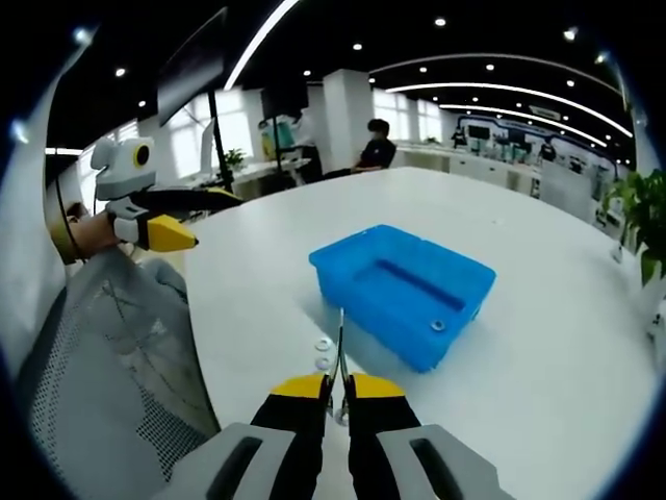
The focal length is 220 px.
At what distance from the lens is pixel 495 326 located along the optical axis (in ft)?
0.607

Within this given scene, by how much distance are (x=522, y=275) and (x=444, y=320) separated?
0.601 feet

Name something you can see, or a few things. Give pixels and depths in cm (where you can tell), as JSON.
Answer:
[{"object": "mesh chair", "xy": [125, 354]}, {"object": "blue container", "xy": [401, 283], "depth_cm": 25.8}]

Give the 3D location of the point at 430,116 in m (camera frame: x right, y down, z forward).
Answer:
(2.597, -4.161, 4.597)

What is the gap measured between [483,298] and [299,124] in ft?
8.154

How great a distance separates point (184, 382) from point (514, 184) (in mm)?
3198

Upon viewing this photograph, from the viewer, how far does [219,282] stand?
301mm

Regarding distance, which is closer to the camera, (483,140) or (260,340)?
(260,340)

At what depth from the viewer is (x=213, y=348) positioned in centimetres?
19.7

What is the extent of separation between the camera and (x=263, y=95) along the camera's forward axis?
1.460 metres

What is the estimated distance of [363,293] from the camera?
0.596 feet

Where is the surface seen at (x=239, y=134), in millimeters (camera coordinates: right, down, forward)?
(-1721, -2371, 3151)

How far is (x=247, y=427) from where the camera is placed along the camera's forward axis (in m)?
0.051

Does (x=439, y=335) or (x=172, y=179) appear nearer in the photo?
(x=439, y=335)

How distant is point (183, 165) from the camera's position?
2.810 m

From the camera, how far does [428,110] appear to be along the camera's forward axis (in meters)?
4.514

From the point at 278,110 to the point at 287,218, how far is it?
1547 millimetres

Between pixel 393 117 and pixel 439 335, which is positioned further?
pixel 393 117
